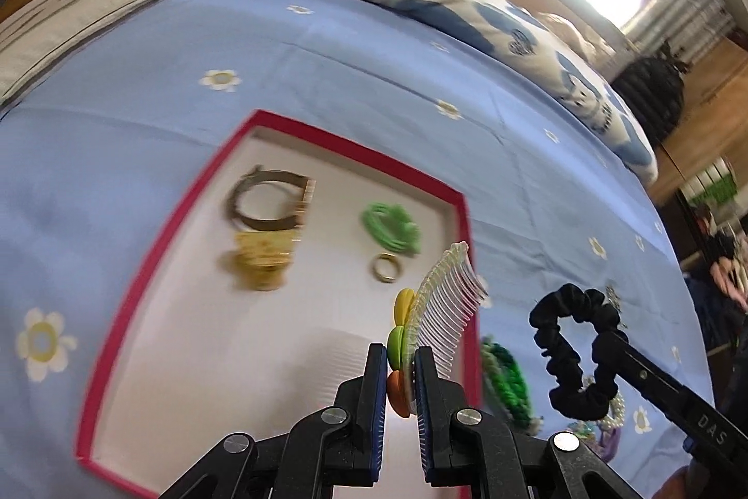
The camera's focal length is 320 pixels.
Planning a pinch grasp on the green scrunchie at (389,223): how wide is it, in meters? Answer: 0.035 meters
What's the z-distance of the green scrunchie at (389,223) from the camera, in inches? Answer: 10.3 inches
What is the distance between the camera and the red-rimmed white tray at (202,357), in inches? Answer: 5.9 inches
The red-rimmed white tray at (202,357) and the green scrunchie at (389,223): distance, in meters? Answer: 0.175 meters
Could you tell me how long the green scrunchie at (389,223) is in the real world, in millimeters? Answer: 56 millimeters
